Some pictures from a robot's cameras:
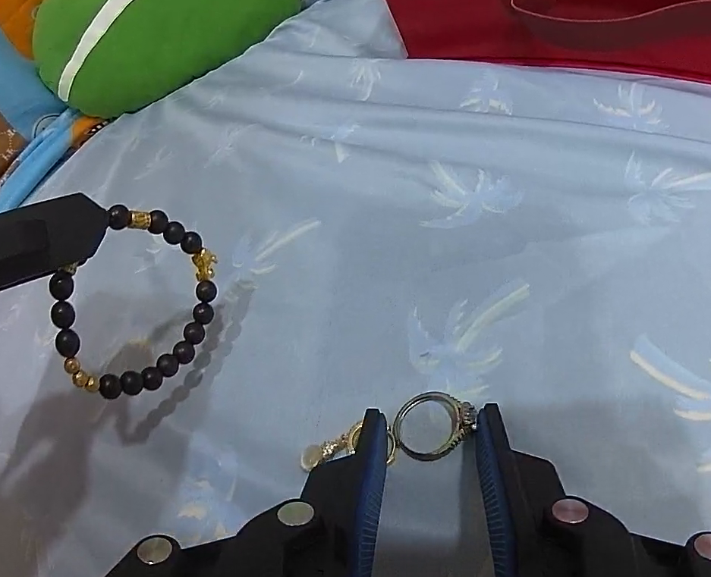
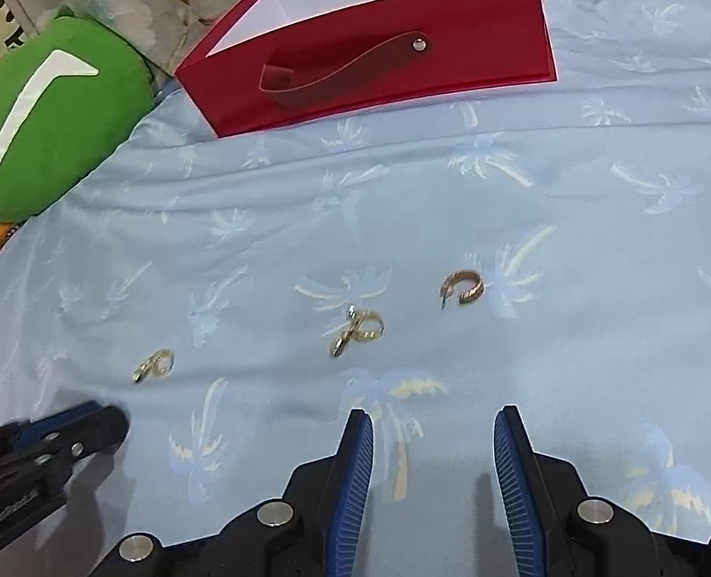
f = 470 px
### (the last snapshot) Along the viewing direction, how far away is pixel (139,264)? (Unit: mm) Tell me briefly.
Approximately 325 mm.

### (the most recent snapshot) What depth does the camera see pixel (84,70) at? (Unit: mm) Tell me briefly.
I'd say 567 mm.

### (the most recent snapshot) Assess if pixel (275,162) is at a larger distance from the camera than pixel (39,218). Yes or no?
no

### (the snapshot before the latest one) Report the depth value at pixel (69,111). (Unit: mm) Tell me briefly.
Roughly 504 mm from the viewpoint.

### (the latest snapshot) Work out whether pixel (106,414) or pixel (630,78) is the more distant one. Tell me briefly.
Pixel (630,78) is further.

